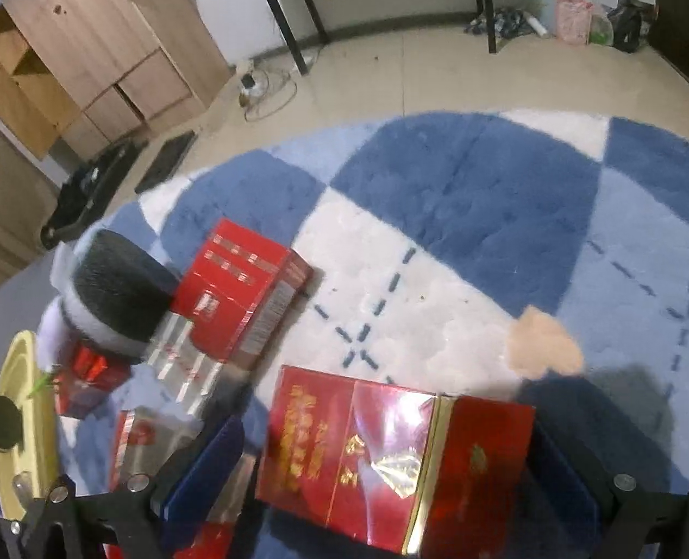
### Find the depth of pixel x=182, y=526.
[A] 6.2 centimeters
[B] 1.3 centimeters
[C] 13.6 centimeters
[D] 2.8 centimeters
[A] 6.2 centimeters

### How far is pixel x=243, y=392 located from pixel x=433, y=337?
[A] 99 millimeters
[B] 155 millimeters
[A] 99 millimeters

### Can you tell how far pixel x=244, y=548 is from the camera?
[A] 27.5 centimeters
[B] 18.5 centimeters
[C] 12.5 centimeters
[C] 12.5 centimeters

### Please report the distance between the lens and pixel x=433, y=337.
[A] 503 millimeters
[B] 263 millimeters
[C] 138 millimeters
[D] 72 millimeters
[C] 138 millimeters

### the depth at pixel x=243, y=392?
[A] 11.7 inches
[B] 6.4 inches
[B] 6.4 inches

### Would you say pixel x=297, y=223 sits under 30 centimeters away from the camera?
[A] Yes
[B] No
[A] Yes

